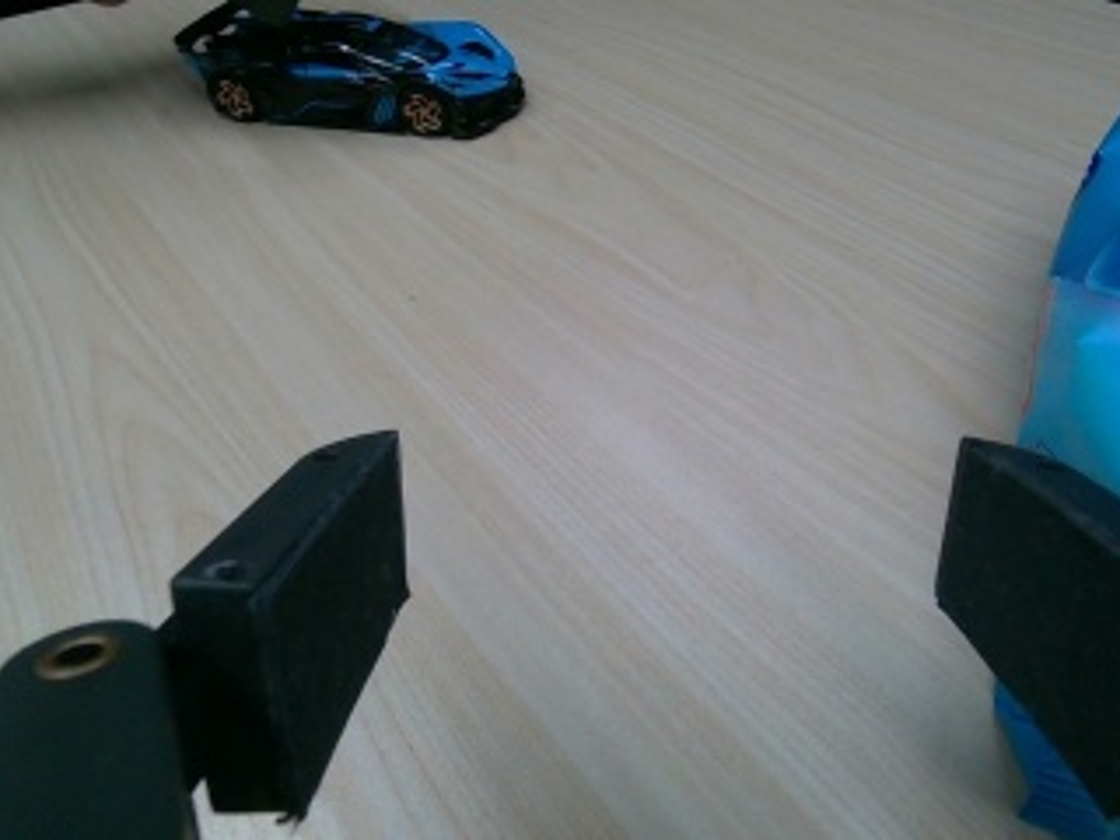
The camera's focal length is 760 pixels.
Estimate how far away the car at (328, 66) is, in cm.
34.6
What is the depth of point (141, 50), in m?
0.414
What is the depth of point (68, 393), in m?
0.223
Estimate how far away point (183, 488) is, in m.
0.198
